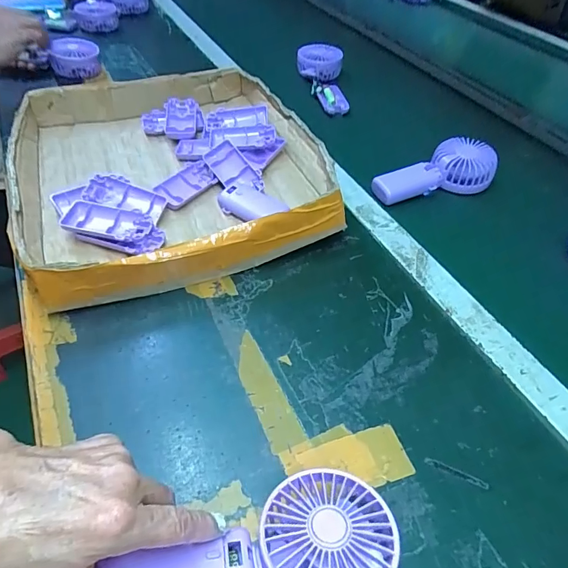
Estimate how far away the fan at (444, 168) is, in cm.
58.8
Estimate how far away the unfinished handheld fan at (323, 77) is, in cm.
79.9
